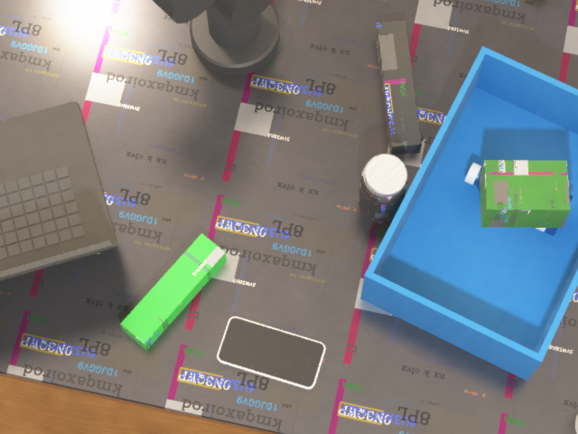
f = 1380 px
| measured depth of the box at pixel (398, 88) | 2.0 meters |
| the phone at pixel (271, 353) distance from viewpoint | 1.9 meters |
| distance from camera to pixel (274, 117) | 2.1 meters |
